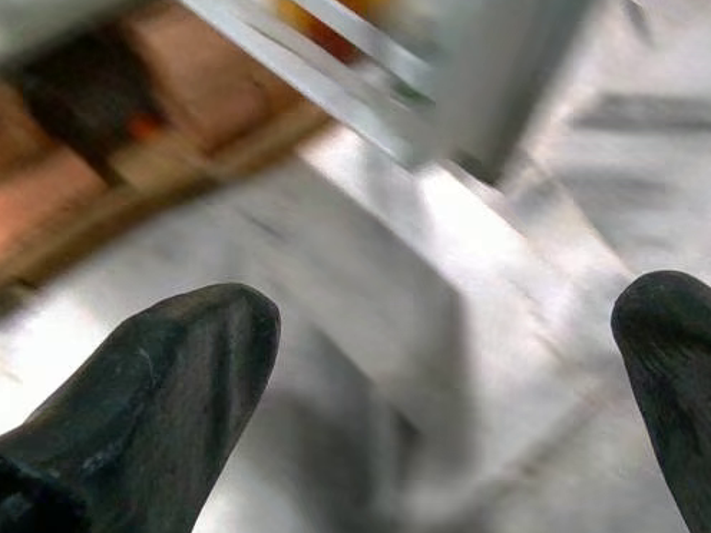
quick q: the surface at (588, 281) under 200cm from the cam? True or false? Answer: True
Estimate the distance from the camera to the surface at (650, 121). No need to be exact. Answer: ~92cm
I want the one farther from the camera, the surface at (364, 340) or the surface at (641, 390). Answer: The surface at (364, 340)
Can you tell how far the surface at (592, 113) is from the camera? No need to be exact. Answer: ~91cm
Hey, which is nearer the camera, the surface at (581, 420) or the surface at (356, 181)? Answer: The surface at (581, 420)
